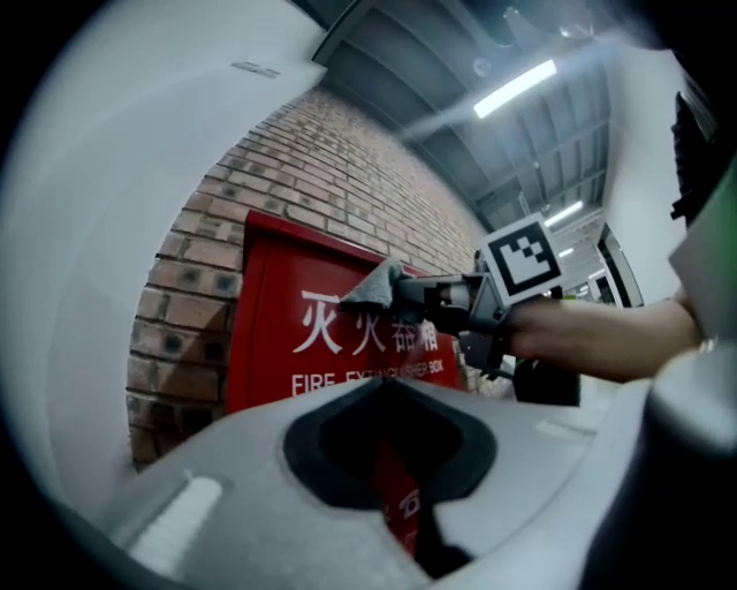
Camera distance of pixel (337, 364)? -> 16.1 centimeters
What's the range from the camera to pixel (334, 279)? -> 19.5 centimeters
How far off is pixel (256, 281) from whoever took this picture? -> 14.0 centimeters
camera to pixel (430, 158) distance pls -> 192.8 centimeters
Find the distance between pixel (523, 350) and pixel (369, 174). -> 90.9 centimeters
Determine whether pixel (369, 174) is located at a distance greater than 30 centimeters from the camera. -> Yep
